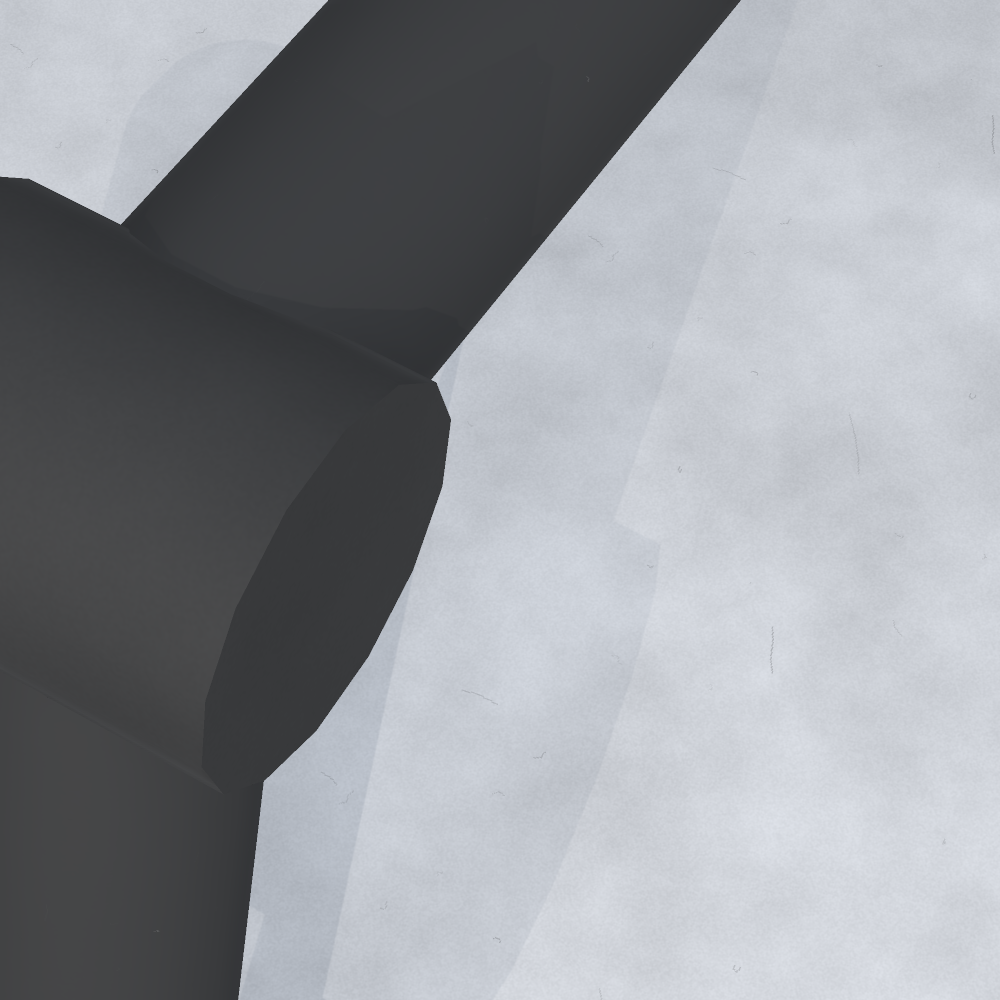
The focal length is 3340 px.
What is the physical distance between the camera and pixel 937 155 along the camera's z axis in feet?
3.25

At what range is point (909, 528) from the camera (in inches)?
36.37

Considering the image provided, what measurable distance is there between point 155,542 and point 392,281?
0.06m

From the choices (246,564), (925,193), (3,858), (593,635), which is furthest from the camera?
(925,193)

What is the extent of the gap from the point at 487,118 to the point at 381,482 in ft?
0.19

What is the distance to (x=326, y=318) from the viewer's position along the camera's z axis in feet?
1.42

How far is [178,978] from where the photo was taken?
48.4cm

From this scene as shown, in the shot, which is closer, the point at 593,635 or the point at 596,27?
the point at 596,27

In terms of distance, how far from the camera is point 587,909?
865 millimetres

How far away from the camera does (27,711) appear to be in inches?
17.29

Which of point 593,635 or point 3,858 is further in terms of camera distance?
point 593,635

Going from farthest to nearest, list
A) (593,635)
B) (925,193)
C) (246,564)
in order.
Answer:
1. (925,193)
2. (593,635)
3. (246,564)

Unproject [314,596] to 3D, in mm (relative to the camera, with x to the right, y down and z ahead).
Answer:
(-24, 12, 424)

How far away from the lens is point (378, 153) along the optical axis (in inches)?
17.49

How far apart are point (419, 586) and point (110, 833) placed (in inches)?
18.26

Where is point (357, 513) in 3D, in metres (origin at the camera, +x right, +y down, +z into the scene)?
(-0.018, 0.002, 0.424)

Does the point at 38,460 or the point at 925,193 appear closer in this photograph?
the point at 38,460

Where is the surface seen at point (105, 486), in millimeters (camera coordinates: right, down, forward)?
(-48, -2, 406)

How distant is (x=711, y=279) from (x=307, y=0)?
16.0 centimetres

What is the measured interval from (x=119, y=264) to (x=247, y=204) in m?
0.02

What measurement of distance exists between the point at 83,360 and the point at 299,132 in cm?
5.2

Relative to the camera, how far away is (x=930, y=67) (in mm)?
1009

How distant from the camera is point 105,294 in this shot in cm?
41.8
